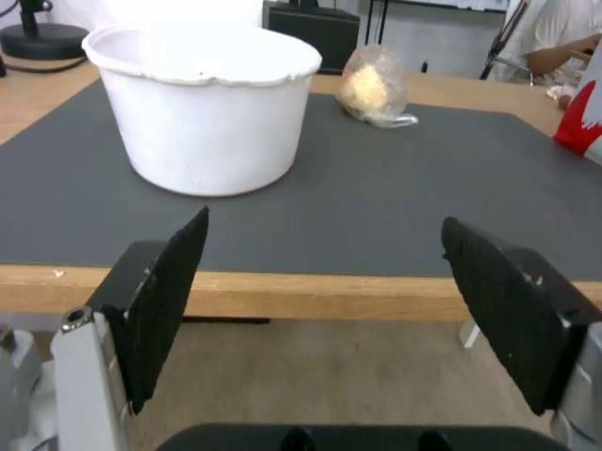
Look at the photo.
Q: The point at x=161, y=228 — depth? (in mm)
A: 255 mm.
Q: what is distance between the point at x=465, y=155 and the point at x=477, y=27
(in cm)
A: 323.6 cm.
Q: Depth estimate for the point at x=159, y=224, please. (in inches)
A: 10.2 in.
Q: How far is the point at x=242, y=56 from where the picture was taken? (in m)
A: 0.406 m.
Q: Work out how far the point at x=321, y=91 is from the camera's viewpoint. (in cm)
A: 58.8 cm.
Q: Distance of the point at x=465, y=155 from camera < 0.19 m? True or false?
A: False.
